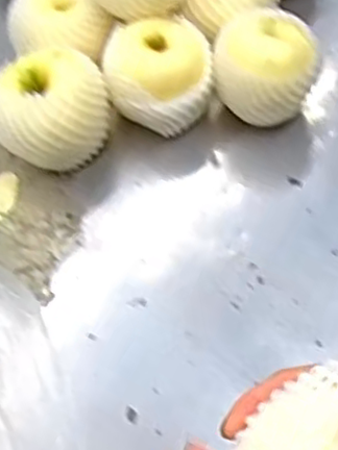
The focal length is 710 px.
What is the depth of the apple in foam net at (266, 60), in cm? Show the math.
Edge pixels: (266, 7), (266, 127)
Actual size ≈ 10.7 cm
Size in the image = 127 − 7 = 120 px
Distance = focal length × actual size ÷ size in the image = 710 × 10.7 ÷ 120 = 63.3 cm
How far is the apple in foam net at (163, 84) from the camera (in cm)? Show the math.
Edge pixels: (165, 18), (165, 137)
Actual size ≈ 10.7 cm
Size in the image = 137 − 18 = 119 px
Distance = focal length × actual size ÷ size in the image = 710 × 10.7 ÷ 119 = 63.8 cm
